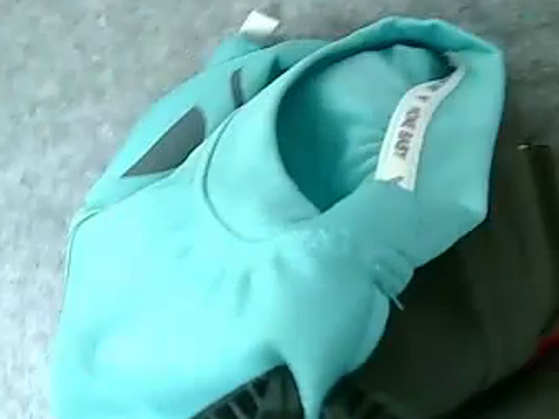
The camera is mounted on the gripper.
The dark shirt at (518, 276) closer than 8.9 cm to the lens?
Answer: No.
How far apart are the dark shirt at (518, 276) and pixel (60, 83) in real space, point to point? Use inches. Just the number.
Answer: 10.4
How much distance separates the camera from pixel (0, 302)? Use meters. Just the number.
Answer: 0.398
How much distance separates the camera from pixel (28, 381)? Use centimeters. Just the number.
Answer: 38.7
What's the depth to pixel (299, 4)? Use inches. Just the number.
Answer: 12.6
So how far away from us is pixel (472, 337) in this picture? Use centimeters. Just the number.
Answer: 19.3
